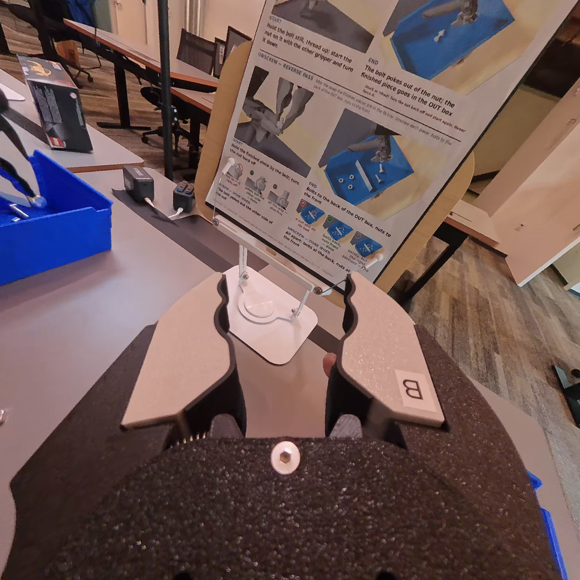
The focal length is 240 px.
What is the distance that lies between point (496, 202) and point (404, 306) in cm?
331.8

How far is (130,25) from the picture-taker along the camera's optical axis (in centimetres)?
448.2

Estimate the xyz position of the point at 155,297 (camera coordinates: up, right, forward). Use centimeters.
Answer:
(-1.3, -24.0, 43.6)

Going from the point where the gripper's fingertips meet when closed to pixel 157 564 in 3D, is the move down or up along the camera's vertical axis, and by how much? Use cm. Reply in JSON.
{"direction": "down", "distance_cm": 5.1}

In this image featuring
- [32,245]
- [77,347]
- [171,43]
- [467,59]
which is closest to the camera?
[467,59]

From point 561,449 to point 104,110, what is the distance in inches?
201.32

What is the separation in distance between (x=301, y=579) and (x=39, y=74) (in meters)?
1.00

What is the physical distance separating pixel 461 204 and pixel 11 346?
7.284 feet

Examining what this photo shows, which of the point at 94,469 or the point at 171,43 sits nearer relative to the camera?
the point at 94,469

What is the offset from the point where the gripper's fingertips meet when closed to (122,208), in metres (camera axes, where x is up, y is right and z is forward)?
(0.186, -0.396, 0.434)

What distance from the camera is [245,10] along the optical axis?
394.3 cm

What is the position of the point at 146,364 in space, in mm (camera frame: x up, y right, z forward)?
(-23, -44, 74)

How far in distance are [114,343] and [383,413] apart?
1.339 ft

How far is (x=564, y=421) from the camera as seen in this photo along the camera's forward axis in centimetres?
158.2

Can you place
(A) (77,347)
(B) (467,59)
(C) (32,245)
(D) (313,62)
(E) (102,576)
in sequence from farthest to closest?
(C) (32,245) > (A) (77,347) > (D) (313,62) > (B) (467,59) > (E) (102,576)

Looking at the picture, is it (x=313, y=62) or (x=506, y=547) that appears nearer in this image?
(x=506, y=547)

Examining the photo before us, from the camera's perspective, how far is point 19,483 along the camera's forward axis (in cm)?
18.9

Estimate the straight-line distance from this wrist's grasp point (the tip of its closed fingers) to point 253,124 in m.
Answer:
0.28

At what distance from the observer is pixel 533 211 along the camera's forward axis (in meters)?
3.34

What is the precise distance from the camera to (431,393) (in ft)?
0.22

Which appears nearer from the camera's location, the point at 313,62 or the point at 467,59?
the point at 467,59

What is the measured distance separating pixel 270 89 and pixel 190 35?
325.0 cm

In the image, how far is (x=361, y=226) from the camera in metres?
0.30

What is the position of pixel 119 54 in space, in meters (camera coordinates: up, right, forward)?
(2.009, -1.456, 2.073)

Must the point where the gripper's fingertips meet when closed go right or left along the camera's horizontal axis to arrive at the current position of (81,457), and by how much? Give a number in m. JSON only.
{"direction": "left", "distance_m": 0.044}

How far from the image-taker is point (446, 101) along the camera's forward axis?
0.24 m

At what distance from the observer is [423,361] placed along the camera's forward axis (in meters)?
0.08
